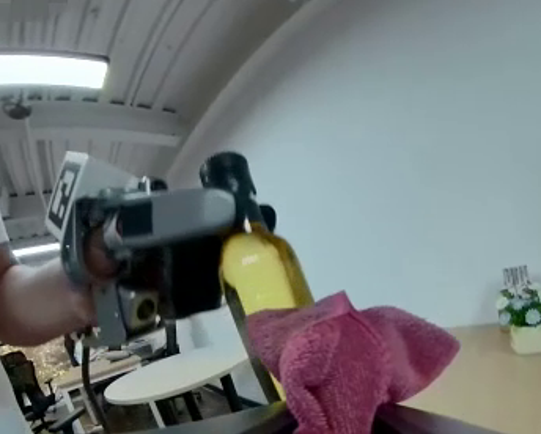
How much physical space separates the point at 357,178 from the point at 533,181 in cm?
70.8

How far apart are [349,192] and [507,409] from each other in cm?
100.2

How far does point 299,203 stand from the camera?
4.374 ft

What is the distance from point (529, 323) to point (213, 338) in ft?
8.722

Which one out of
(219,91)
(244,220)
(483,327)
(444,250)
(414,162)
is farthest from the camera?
(219,91)

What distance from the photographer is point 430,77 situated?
0.815 m

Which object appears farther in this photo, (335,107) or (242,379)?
(242,379)

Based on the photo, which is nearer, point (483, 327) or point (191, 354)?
point (483, 327)

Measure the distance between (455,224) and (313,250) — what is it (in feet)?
2.340

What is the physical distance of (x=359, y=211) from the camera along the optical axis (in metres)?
1.040

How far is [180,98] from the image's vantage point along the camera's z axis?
2331 millimetres

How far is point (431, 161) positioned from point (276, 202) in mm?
903

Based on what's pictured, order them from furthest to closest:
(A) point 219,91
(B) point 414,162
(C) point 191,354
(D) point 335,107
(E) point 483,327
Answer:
(A) point 219,91 → (C) point 191,354 → (D) point 335,107 → (B) point 414,162 → (E) point 483,327

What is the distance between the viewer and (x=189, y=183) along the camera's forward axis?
8.262 ft

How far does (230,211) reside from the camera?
13.3cm

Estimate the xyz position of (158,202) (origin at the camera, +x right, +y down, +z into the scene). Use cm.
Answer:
(-6.5, -1.0, 14.2)

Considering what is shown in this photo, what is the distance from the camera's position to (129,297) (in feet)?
0.539

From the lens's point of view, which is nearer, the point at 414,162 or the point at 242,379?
the point at 414,162

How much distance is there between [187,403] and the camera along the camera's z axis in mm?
1479

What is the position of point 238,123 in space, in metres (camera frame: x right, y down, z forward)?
(-0.251, -0.694, 1.852)

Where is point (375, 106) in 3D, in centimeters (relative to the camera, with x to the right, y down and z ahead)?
(43.4, -52.1, 100.6)

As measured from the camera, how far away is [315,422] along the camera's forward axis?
5.9 cm

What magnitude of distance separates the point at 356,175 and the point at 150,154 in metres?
2.794
